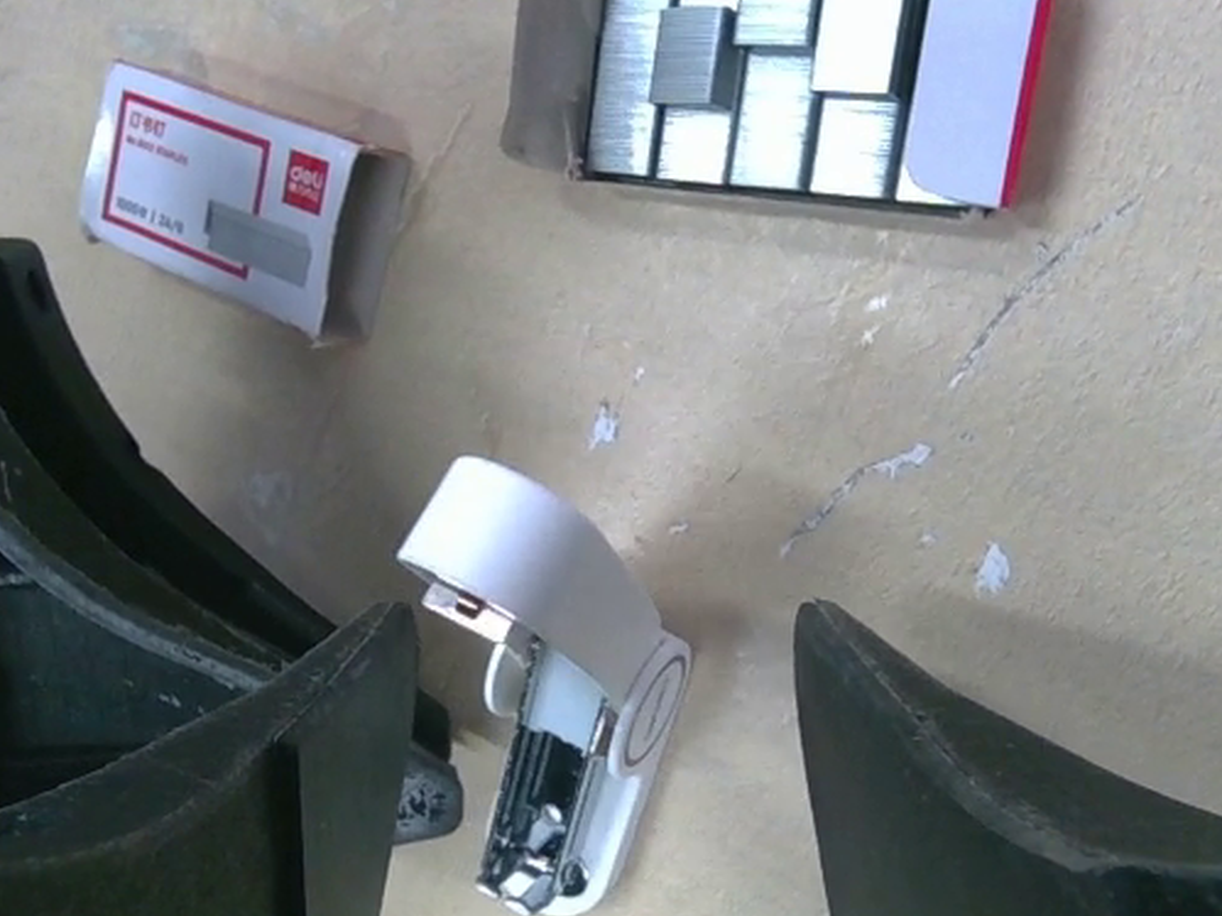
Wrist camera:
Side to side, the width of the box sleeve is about 3.7 cm.
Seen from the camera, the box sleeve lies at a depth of 20.5 cm.
